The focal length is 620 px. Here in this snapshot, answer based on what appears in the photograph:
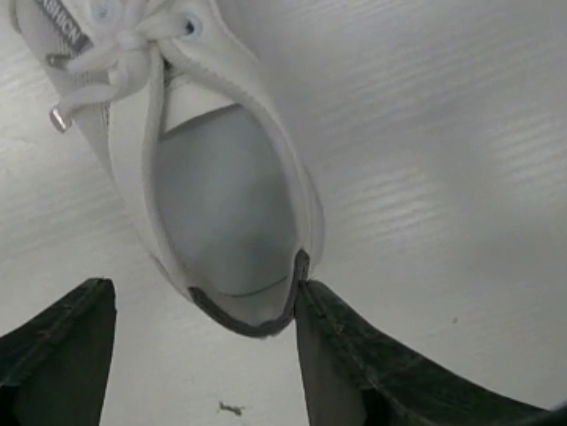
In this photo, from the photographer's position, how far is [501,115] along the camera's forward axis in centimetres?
27.6

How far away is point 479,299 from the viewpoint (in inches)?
11.60

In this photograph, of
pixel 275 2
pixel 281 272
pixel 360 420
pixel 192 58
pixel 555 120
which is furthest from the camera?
pixel 555 120

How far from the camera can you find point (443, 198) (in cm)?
28.3

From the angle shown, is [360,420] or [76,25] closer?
[360,420]

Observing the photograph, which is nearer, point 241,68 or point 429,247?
point 241,68

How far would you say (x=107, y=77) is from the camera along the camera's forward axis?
0.192 meters

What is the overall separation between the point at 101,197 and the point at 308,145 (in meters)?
0.095

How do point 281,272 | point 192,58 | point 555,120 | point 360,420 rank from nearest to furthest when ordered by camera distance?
1. point 360,420
2. point 192,58
3. point 281,272
4. point 555,120

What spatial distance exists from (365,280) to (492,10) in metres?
0.128

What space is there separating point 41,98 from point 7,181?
1.61 inches

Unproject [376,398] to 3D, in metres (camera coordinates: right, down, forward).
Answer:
(0.012, 0.024, 0.079)

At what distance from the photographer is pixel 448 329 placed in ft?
0.974

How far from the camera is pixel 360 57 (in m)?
0.266

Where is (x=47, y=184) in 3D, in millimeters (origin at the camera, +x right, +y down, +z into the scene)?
(-106, -13, 267)

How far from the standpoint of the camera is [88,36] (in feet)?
0.641

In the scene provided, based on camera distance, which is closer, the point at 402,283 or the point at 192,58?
the point at 192,58

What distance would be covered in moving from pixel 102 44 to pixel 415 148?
15.0cm

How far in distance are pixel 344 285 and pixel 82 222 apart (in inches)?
4.87

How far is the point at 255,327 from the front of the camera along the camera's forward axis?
7.82 inches

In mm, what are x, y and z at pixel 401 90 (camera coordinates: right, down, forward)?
(50, -53, 271)

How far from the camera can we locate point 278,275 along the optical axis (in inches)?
8.14

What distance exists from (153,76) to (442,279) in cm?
17.2
